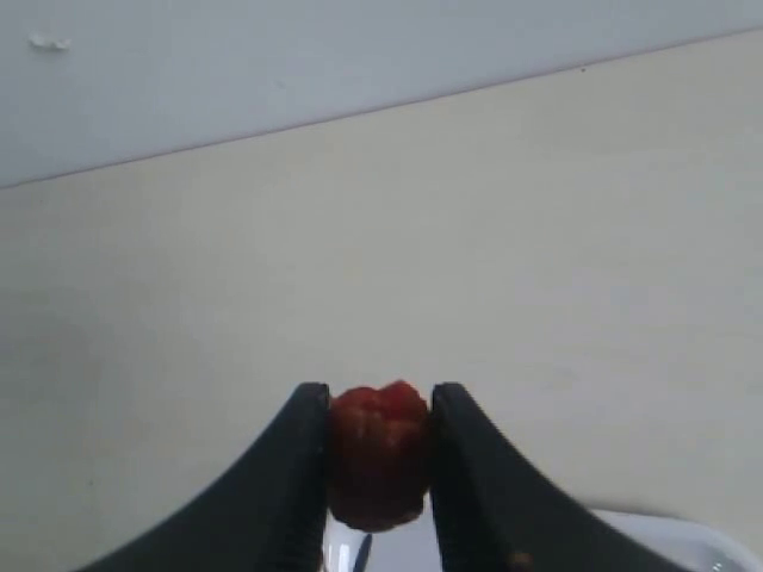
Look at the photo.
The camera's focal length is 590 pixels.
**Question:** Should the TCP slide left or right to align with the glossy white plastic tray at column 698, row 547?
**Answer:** Easy: right.

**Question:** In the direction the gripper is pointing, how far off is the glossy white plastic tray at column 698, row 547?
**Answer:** 73 mm more.

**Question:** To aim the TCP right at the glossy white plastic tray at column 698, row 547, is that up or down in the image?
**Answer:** Down, as the camera sees it.

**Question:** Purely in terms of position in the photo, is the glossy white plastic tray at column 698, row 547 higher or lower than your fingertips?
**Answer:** In the photo, the glossy white plastic tray at column 698, row 547 appears lower than the fingertips.

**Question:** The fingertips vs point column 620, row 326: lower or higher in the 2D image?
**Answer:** In the 2D image, the fingertips appear lower than point column 620, row 326.

